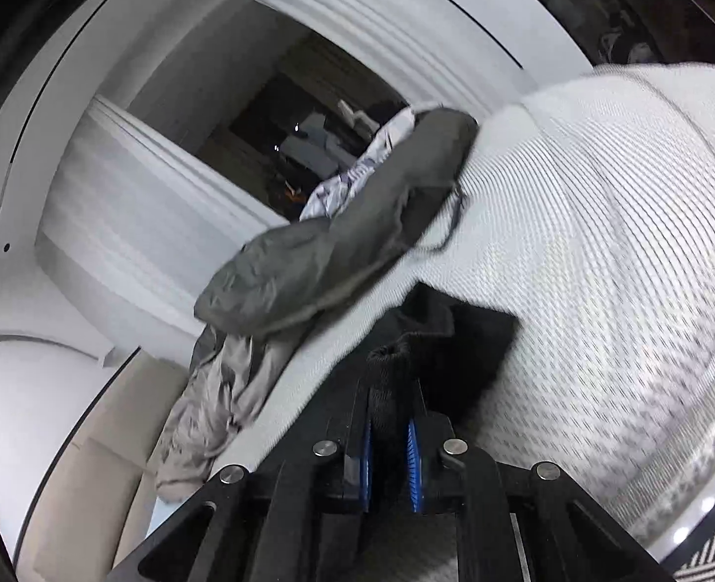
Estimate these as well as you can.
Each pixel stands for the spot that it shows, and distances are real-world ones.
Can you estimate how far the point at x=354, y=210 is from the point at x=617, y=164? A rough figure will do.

The distance of the point at x=617, y=164 from the point at x=354, y=210 is about 50 centimetres.

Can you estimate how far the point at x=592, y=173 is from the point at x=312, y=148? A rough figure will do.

The distance of the point at x=312, y=148 from the point at x=592, y=173 is about 391 centimetres.

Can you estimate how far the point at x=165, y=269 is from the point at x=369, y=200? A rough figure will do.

The distance of the point at x=369, y=200 from the point at x=165, y=269 is about 212 centimetres.

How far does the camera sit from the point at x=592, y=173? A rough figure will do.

In this image, the depth of the point at x=592, y=173 is roughly 24 centimetres.

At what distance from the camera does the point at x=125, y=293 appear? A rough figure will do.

The depth of the point at x=125, y=293 is 203 centimetres.

